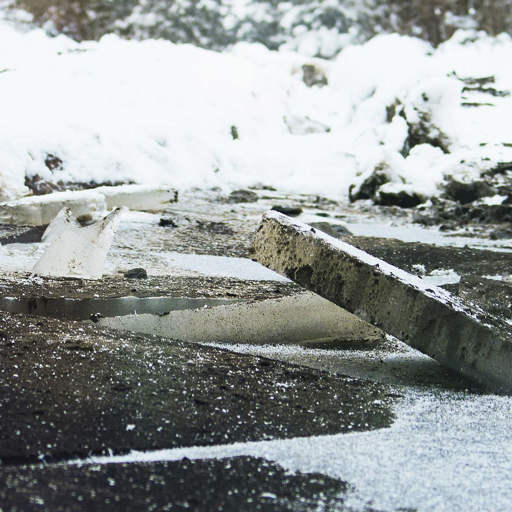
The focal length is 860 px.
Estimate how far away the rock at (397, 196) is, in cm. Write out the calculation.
Opposite edges: (376, 192), (427, 199)
True size ≈ 30.3 cm
Apparent size = √((427 - 376)² + (199 - 192)²) = 51 px
Depth = focal length × true size / apparent size = 860 × 30.3 / 51 = 510.9 cm
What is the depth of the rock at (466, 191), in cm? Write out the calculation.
Opposite edges: (444, 191), (494, 193)
True size ≈ 28.4 cm
Apparent size = √((494 - 444)² + (193 - 191)²) = 50 px
Depth = focal length × true size / apparent size = 860 × 28.4 / 50 = 488.5 cm
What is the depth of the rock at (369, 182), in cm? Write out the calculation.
Opposite edges: (348, 198), (388, 166)
True size ≈ 31.3 cm
Apparent size = √((388 - 348)² + (198 - 166)²) = 51 px
Depth = focal length × true size / apparent size = 860 × 31.3 / 51 = 527.8 cm
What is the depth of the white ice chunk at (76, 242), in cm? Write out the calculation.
Opposite edges: (34, 273), (121, 209)
True size ≈ 37.9 cm
Apparent size = √((121 - 34)² + (273 - 209)²) = 108 px
Depth = focal length × true size / apparent size = 860 × 37.9 / 108 = 301.8 cm
